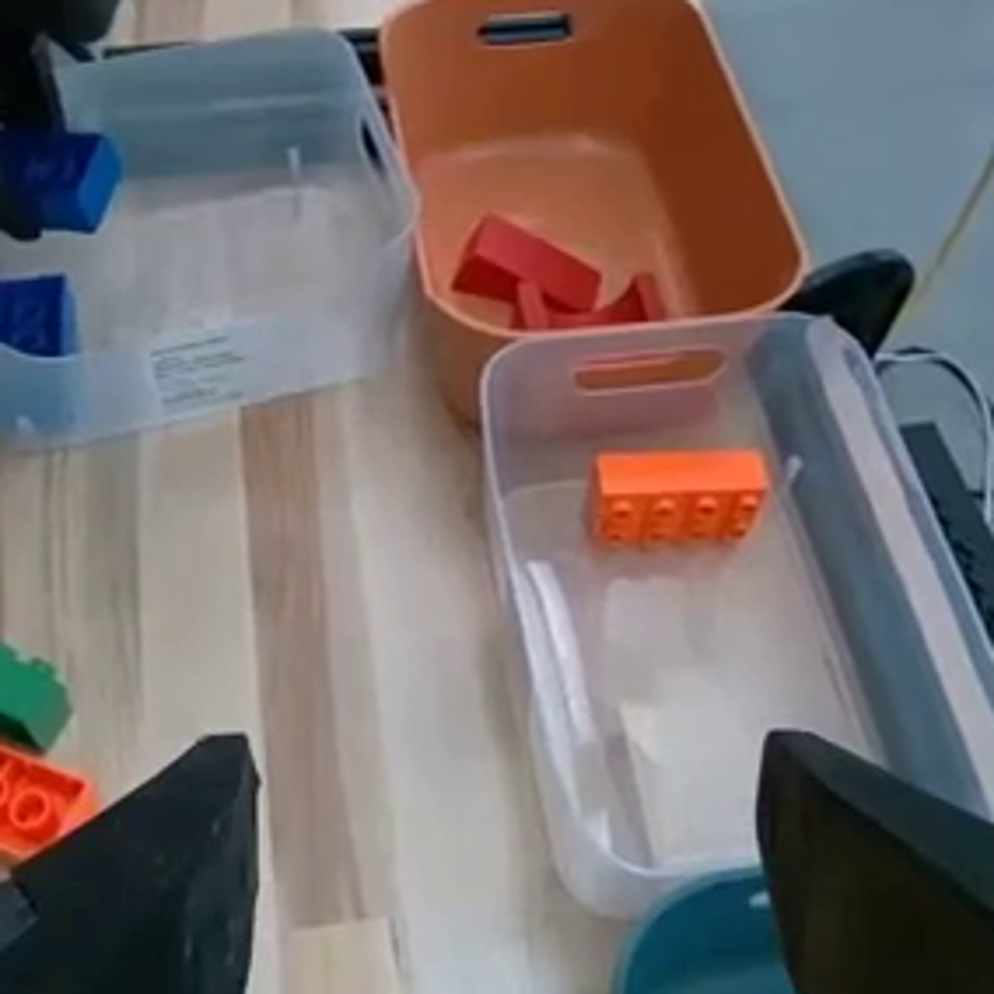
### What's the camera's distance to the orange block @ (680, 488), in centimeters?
43cm.

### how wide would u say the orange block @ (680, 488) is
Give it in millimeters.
37mm.

